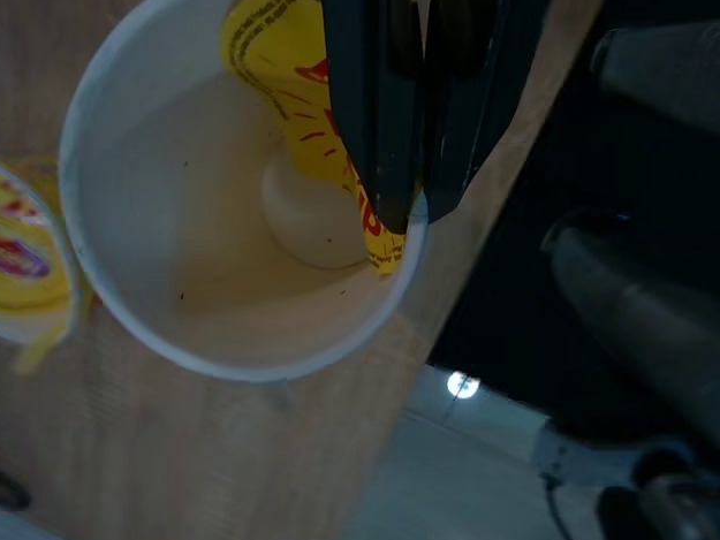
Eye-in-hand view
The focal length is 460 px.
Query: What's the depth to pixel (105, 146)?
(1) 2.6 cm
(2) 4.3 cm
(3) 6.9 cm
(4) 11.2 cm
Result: 4
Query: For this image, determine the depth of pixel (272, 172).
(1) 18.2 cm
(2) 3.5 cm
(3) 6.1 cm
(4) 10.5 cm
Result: 1
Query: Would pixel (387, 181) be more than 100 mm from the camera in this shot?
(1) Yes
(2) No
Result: 2
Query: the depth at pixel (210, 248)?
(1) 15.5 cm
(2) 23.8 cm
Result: 1
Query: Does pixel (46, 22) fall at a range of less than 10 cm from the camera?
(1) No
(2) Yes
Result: 1
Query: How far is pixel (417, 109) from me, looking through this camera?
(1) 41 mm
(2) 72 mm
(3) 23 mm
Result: 2
